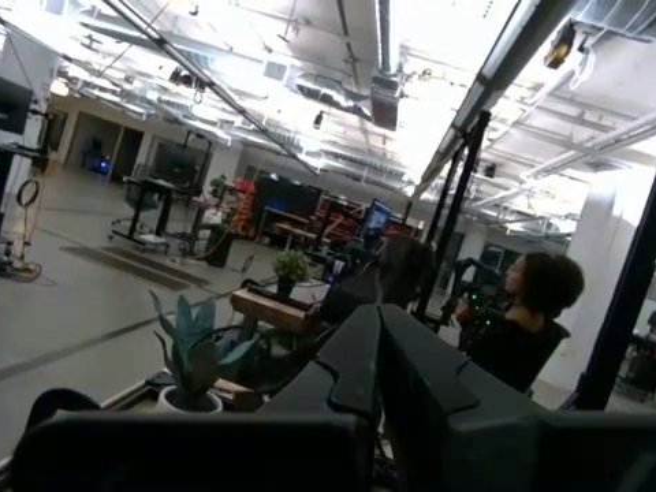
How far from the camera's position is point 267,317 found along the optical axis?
1.903 m

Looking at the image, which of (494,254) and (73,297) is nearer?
(73,297)

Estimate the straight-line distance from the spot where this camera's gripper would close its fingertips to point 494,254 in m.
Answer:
5.454

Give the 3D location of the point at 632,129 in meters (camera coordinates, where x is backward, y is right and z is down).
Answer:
(-3.851, 2.735, -1.052)

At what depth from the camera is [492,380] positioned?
0.066 m

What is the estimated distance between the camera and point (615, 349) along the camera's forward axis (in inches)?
27.92

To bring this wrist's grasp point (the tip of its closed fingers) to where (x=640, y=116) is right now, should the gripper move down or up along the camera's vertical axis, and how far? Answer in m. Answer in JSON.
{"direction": "up", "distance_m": 1.165}

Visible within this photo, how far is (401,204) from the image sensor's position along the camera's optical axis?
5582mm

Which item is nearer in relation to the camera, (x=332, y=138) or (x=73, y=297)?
(x=73, y=297)

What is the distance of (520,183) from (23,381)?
4.914 m

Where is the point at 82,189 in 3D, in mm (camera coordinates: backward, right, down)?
(-5816, -3170, -733)

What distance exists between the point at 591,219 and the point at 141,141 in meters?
5.459

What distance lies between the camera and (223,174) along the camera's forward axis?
225.17 inches

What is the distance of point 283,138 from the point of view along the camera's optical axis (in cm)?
569.5

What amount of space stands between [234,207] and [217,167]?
0.588 m

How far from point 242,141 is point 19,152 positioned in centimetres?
245.9

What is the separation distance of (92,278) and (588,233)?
16.574 ft

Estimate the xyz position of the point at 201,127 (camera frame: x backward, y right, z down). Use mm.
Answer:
(-5732, -1615, -1514)

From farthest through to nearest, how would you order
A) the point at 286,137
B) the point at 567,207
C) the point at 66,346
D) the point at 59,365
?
the point at 286,137 > the point at 567,207 > the point at 66,346 > the point at 59,365

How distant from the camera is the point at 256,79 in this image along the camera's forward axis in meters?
5.561

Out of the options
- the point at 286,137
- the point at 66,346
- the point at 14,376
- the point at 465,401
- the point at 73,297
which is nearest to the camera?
the point at 465,401

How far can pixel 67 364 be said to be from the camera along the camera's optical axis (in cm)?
262.3

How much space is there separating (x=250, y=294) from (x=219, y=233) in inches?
148.79

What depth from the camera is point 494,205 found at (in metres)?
5.230

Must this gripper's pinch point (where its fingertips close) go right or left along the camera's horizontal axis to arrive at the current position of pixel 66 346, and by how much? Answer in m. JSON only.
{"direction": "left", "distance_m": 1.660}

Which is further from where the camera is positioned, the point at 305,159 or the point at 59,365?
the point at 305,159

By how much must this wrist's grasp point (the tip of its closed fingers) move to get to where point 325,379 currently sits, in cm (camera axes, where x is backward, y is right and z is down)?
(4.1, -1.5, 0.0)
